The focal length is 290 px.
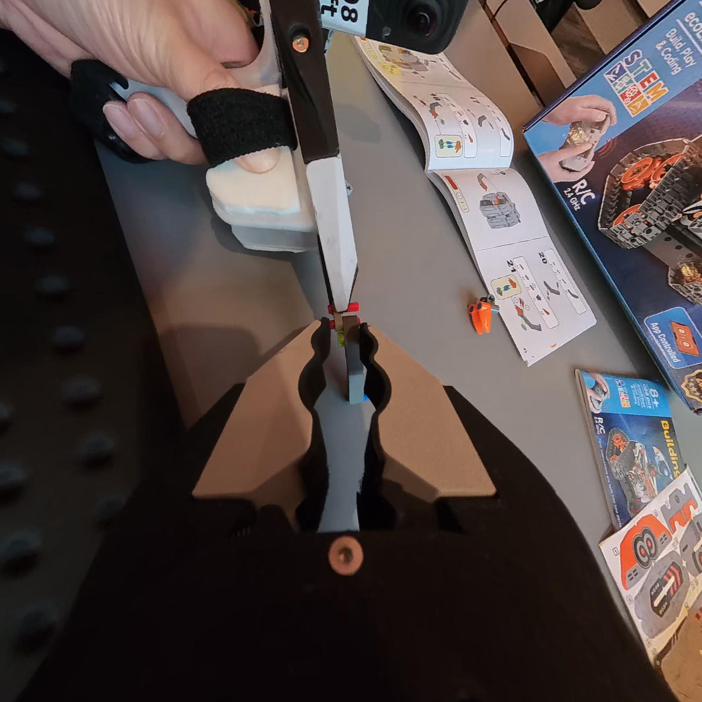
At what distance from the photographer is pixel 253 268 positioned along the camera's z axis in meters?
0.17

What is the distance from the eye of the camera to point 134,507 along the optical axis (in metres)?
0.06

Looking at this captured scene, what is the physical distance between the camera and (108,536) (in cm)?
5.7

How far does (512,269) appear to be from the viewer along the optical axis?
261 millimetres

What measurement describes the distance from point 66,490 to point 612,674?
5.60 inches

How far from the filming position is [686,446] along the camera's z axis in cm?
29.0

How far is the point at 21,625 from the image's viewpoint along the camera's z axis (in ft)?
0.28

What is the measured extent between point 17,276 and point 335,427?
0.14 meters

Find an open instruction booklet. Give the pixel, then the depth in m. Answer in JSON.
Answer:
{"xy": [494, 227], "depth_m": 0.260}

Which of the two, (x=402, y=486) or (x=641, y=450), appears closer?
(x=402, y=486)

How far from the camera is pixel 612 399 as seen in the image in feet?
0.84

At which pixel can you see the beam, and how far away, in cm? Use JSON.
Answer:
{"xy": [355, 374], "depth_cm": 15.2}

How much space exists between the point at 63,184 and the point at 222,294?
75mm

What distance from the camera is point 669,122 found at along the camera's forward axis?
24.3 centimetres

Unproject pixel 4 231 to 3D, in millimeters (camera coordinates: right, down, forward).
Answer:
(-132, -45, 112)

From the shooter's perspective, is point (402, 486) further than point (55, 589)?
No

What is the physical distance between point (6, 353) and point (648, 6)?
8.03m

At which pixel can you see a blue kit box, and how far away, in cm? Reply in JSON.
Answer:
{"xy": [627, 189], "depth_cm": 26.4}

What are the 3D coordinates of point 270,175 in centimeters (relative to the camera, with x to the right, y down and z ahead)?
(-3.5, -7.5, 12.6)

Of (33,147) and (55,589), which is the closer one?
(55,589)
